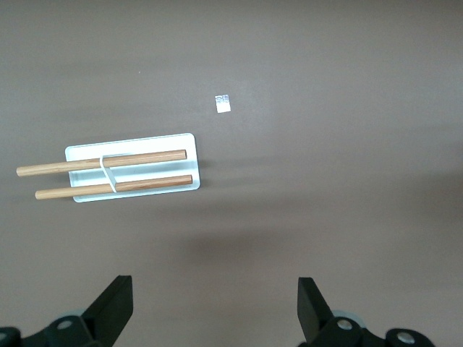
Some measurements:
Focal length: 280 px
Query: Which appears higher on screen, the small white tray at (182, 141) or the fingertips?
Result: the small white tray at (182, 141)
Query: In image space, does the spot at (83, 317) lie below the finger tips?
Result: yes
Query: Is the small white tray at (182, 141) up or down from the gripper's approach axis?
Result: up
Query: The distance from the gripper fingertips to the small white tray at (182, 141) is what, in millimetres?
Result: 391
